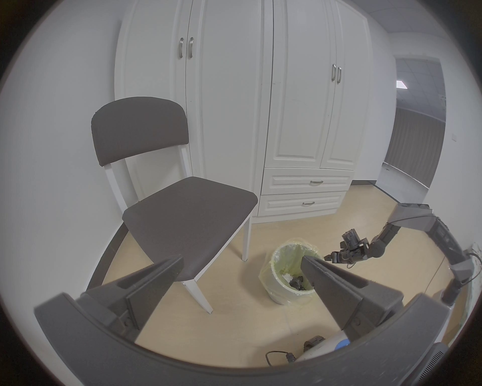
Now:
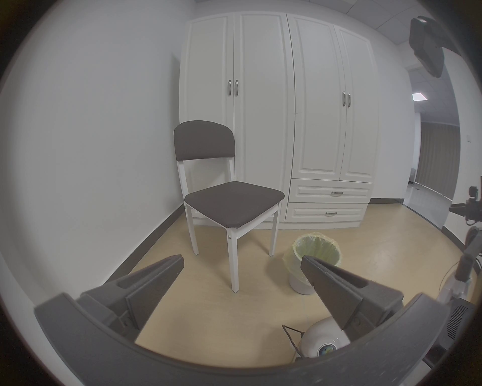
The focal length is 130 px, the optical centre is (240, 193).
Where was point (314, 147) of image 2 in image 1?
[294, 128]
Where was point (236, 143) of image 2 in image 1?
[190, 124]
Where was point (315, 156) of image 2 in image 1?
[294, 140]
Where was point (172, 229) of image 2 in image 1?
[129, 236]
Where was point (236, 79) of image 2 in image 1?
[191, 37]
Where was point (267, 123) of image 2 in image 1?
[233, 96]
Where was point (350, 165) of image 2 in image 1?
[333, 151]
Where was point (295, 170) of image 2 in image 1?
[269, 156]
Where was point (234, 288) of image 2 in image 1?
[207, 309]
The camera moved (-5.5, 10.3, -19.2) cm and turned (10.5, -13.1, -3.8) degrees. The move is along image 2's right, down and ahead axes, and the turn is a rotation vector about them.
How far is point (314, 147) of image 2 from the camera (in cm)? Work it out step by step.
In image 1: (294, 128)
Lens distortion: too large to triangulate
Depth by eye ≈ 79.2 cm
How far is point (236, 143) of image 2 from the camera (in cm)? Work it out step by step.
In image 1: (190, 124)
Lens distortion: too large to triangulate
Depth by eye ≈ 83.7 cm
